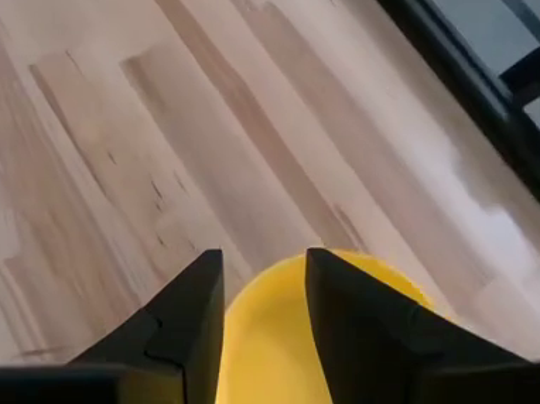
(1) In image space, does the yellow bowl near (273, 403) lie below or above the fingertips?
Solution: below
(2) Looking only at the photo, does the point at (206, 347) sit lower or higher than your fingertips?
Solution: lower
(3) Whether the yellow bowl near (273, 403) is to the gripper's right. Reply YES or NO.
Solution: YES
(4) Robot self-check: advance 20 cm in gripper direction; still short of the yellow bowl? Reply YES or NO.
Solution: NO
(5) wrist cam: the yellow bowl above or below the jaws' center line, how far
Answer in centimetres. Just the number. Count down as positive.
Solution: +13
